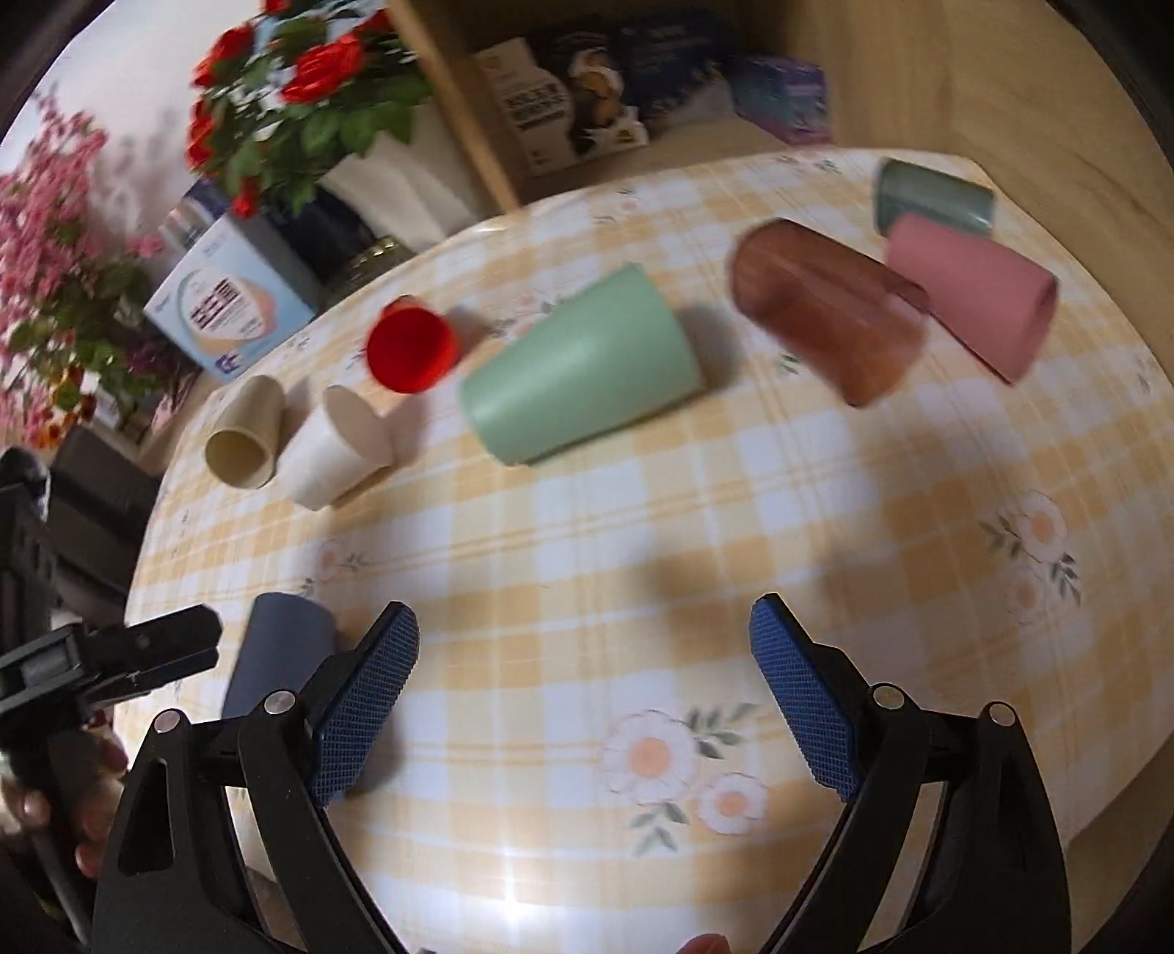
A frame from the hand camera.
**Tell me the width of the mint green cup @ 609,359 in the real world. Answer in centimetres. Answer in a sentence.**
Width-wise, the mint green cup @ 609,359 comes in at 6.0 centimeters.

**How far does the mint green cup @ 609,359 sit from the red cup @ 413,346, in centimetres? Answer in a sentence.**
In the real scene, the red cup @ 413,346 and the mint green cup @ 609,359 are separated by 18.9 centimeters, point to point.

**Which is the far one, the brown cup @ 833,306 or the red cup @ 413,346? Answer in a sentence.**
Out of the brown cup @ 833,306 and the red cup @ 413,346, the one further from the camera is the red cup.

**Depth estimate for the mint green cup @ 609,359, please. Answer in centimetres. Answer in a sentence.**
The picture puts the mint green cup @ 609,359 at a depth of 18.9 centimeters.

